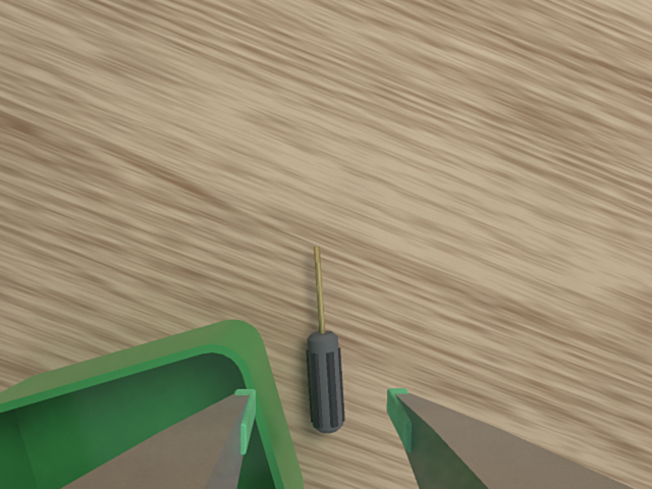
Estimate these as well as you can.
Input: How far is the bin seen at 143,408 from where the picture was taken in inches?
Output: 10.4 inches
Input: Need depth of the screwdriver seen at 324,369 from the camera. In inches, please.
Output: 10.0 inches
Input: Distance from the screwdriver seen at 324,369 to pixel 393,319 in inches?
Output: 2.2 inches
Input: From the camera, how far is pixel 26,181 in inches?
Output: 10.3 inches
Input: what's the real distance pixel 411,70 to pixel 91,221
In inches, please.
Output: 8.8 inches
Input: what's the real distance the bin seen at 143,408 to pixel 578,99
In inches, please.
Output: 13.4 inches
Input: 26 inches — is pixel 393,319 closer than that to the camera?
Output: Yes
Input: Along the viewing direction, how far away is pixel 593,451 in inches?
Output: 11.1 inches
